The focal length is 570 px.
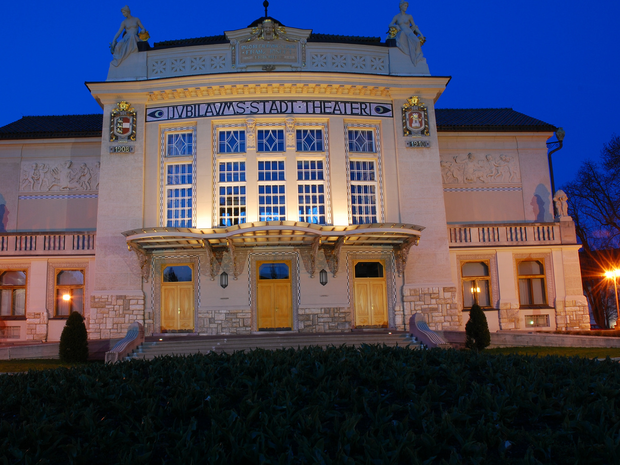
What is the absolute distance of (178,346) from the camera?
19137 millimetres

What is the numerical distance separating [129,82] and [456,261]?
16217 mm

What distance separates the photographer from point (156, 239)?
2108cm

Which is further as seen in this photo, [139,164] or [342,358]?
[139,164]

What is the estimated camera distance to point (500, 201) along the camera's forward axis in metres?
28.5

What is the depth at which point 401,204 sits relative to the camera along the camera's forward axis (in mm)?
23746

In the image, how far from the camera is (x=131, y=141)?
23.3 metres

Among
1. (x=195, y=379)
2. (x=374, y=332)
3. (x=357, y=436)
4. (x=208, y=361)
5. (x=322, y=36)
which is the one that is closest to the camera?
(x=357, y=436)

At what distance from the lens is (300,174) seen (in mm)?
23498

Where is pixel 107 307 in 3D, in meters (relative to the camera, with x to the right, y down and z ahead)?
(-7.98, 2.95, 22.08)

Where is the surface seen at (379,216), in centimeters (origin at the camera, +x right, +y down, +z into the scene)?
(289, -66, 2392)

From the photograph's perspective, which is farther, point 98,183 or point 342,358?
point 98,183

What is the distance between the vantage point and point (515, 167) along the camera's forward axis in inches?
1136

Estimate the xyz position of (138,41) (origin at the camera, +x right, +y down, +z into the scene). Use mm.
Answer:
(-7525, -8383, 24489)

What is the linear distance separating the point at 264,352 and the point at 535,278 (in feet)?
63.3

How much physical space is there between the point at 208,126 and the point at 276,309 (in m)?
8.03

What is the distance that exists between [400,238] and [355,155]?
416 centimetres

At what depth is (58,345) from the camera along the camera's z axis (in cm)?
1979

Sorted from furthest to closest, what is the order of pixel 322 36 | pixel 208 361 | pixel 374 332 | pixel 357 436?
pixel 322 36, pixel 374 332, pixel 208 361, pixel 357 436

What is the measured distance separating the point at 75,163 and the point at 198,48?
8.84m

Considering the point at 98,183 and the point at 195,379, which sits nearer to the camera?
the point at 195,379

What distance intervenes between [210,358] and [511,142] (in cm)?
2329

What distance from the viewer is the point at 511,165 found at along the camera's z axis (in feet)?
94.6
